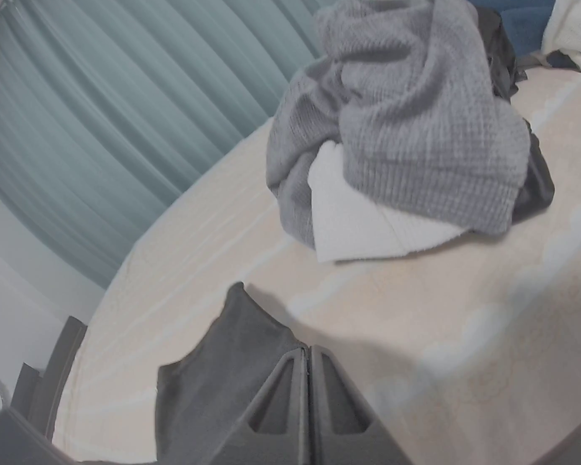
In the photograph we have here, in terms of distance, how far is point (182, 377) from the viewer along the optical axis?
155mm

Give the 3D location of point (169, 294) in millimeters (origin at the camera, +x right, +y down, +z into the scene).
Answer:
(-193, 97, 313)

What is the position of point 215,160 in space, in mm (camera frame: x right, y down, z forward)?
(-474, -451, 1298)

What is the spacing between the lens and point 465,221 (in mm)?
78

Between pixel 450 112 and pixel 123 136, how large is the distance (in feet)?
5.360

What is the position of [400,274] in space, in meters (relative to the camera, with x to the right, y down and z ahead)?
(0.064, 0.024, 0.116)

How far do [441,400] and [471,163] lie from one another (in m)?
0.098

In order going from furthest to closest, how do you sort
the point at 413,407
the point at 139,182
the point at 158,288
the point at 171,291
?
the point at 139,182 > the point at 158,288 > the point at 171,291 > the point at 413,407

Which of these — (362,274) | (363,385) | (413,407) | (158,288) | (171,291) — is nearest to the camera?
(413,407)

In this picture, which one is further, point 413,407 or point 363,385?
point 363,385

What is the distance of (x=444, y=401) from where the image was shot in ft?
0.207

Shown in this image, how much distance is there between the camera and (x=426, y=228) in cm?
9.5

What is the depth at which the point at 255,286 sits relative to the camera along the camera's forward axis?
0.193m

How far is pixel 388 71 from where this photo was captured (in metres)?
0.092

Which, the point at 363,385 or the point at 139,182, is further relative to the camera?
the point at 139,182

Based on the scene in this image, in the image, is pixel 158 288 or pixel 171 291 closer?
pixel 171 291

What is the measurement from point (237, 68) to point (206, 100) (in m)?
0.248

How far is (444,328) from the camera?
0.083 meters

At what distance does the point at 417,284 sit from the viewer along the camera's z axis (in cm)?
10.5

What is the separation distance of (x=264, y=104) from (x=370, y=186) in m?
1.283

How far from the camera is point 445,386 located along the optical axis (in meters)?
0.067

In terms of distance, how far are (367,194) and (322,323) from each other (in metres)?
0.082

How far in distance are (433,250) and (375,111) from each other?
0.083 metres
